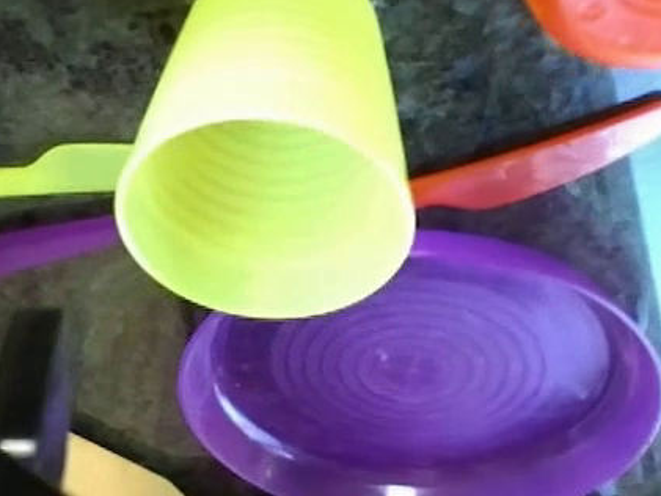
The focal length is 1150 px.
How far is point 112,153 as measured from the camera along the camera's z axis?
0.397 meters

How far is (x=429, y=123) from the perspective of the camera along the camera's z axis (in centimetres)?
38.4

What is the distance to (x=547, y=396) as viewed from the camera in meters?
0.485

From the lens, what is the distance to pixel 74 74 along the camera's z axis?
1.220 feet

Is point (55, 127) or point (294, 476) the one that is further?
point (294, 476)

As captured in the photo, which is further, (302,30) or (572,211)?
(572,211)

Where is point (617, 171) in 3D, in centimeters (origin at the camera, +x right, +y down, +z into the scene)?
(9.3, -2.5, 39.8)

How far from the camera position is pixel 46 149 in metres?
0.398

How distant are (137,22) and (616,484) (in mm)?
315

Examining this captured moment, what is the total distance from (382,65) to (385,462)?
253mm

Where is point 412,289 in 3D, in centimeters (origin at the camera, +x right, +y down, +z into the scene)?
(2.9, 1.5, 43.9)

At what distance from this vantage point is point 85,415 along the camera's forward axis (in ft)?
1.723

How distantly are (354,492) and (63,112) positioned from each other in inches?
9.31

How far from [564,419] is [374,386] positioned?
0.080m

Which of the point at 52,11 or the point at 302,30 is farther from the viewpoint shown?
the point at 52,11

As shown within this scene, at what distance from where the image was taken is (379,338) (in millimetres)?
461

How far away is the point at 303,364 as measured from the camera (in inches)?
18.82
